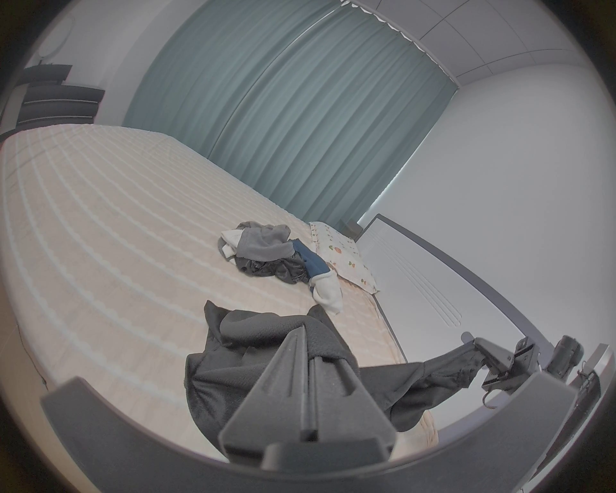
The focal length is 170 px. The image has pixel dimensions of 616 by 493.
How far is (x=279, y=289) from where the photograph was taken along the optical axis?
516 millimetres

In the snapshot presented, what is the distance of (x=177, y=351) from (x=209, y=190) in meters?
0.759

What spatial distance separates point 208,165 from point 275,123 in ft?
2.520

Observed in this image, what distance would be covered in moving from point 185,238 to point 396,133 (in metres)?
1.952

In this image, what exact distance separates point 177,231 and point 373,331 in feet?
2.650

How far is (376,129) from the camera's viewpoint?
1376 mm

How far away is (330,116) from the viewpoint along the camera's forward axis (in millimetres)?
1331

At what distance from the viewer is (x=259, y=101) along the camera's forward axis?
4.123 ft

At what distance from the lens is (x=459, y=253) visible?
0.585 metres

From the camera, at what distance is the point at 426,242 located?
0.780 metres

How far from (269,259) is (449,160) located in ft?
4.581

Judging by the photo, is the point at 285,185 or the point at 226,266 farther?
the point at 285,185

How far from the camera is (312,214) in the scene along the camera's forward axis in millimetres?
1758

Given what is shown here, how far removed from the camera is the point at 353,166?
1.542m

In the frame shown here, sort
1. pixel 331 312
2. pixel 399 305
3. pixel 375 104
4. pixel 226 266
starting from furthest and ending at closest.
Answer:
pixel 375 104
pixel 399 305
pixel 331 312
pixel 226 266

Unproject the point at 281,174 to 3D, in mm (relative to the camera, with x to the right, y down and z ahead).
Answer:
(-256, -708, 1557)

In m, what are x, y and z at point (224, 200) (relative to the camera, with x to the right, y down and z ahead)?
(-0.417, -0.231, 0.764)

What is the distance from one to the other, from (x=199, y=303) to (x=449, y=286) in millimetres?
845

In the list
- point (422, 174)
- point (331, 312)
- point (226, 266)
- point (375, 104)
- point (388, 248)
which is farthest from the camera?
point (375, 104)

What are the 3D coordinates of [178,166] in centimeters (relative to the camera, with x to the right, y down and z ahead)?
(-71.0, -44.0, 72.0)

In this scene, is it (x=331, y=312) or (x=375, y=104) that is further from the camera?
(x=375, y=104)

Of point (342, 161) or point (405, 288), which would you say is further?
point (342, 161)

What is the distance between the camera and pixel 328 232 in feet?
3.892
